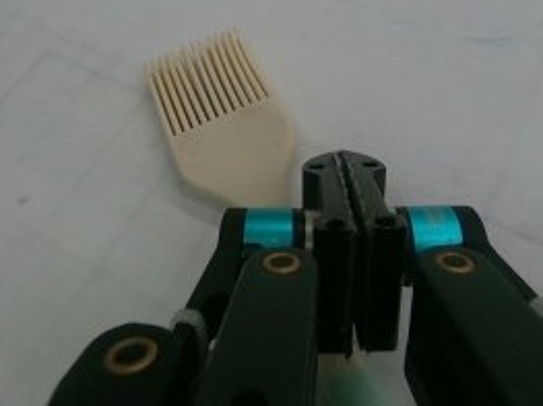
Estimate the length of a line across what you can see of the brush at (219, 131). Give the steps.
Actual size ~ 3.3 cm
Opposite edges: (170, 150), (284, 107)
Size in pixels = sqrt((284 - 170)**2 + (150 - 107)**2) = 122 px
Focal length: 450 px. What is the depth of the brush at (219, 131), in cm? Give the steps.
Distance = focal length * actual size / size in pixels = 450 * 3.3 / 122 = 12.2 cm
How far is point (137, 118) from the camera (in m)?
0.128
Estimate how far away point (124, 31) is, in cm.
14.2
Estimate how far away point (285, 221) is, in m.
0.083
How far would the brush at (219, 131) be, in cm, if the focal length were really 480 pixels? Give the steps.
Distance = focal length * actual size / size in pixels = 480 * 3.3 / 122 = 13.0 cm
